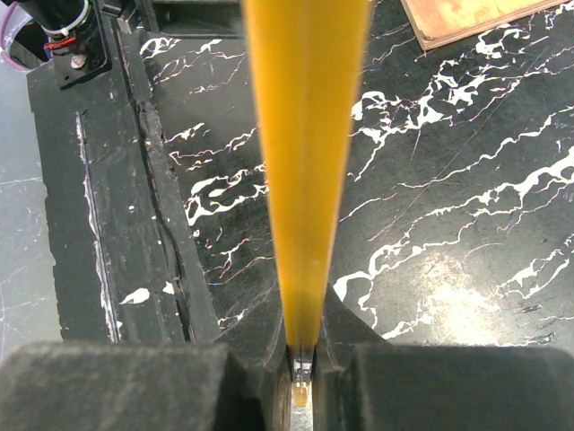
| distance from camera to the spot at pixel (x=220, y=140) | 393 millimetres. |
| distance from camera to the spot at pixel (x=423, y=337) | 286 millimetres. |
| distance from camera to the spot at pixel (x=432, y=197) | 316 millimetres. |
| distance from camera to the spot at pixel (x=469, y=326) | 279 millimetres. |
| distance from camera to the spot at pixel (x=45, y=138) | 461 millimetres. |
| distance from camera to the spot at pixel (x=552, y=340) | 261 millimetres. |
| camera range to the spot at pixel (x=417, y=231) | 311 millimetres. |
| the spot at pixel (x=220, y=140) / the spot at pixel (x=423, y=337) distance | 260 millimetres. |
